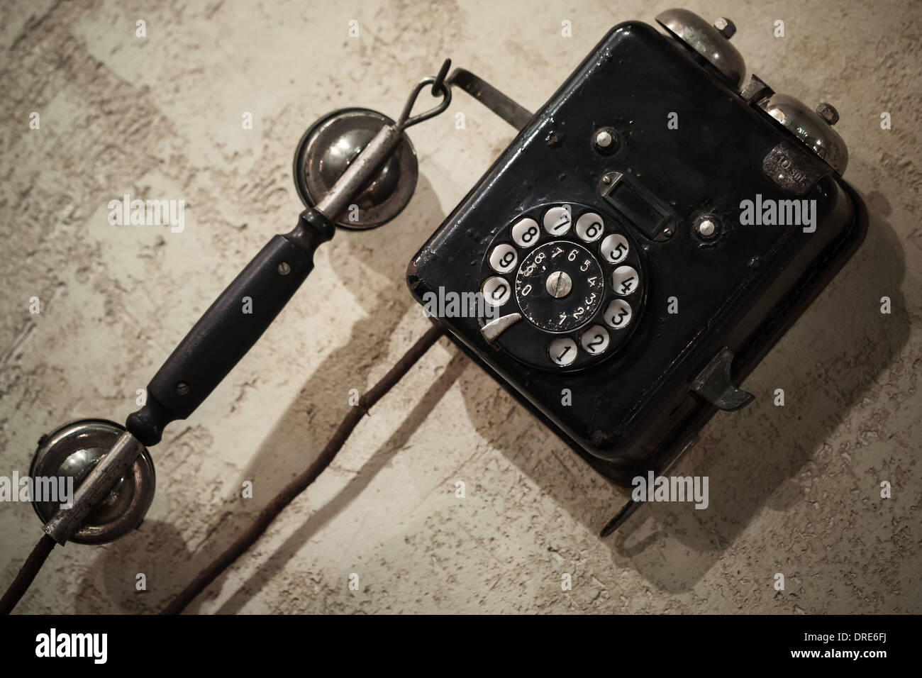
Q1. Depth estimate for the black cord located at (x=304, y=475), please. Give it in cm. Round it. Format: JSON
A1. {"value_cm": 48}

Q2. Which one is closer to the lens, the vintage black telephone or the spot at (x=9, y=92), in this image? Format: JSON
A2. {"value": "vintage black telephone"}

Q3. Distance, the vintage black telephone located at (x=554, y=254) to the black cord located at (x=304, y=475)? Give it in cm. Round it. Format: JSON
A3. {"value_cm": 17}

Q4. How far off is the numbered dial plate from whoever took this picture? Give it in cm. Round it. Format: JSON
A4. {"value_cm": 41}

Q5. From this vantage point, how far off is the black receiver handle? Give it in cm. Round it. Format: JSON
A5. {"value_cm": 42}

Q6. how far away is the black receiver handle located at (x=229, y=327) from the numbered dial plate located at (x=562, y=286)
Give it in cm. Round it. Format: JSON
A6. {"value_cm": 15}

